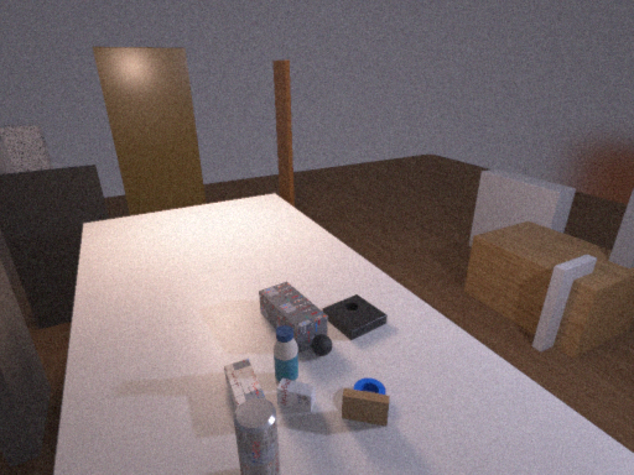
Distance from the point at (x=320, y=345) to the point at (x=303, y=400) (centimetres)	12.6
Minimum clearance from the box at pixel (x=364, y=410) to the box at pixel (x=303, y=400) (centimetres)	5.1
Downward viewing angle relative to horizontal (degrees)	24
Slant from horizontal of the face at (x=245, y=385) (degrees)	0
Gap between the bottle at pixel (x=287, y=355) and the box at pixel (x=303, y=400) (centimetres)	0.7
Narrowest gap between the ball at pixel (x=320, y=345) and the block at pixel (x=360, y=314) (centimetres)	5.2
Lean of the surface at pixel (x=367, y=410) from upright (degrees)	0
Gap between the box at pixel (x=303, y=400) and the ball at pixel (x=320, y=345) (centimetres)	9.5
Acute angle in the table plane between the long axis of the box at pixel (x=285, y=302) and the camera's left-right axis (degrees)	56
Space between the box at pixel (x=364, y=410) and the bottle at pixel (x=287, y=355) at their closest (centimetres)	9.8
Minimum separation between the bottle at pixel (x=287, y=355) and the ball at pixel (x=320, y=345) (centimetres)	5.4
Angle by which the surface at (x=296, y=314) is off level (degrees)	0
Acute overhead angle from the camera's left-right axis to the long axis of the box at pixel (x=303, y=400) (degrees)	17
